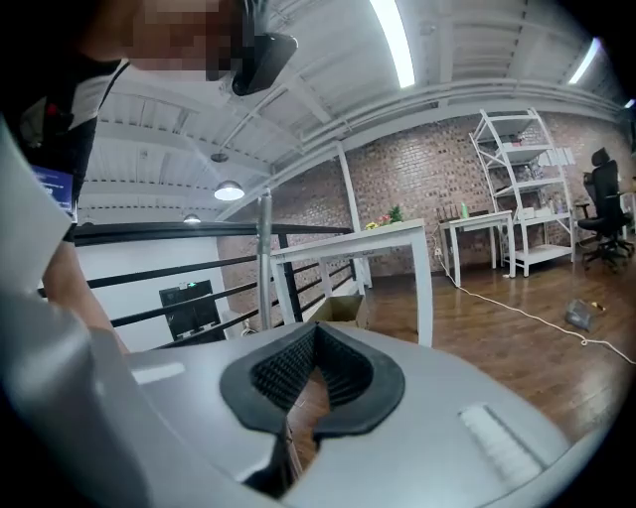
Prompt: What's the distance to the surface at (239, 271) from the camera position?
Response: 448 centimeters

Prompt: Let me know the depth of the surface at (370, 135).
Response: 207 centimeters

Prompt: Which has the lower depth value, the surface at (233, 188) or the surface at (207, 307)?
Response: the surface at (233, 188)

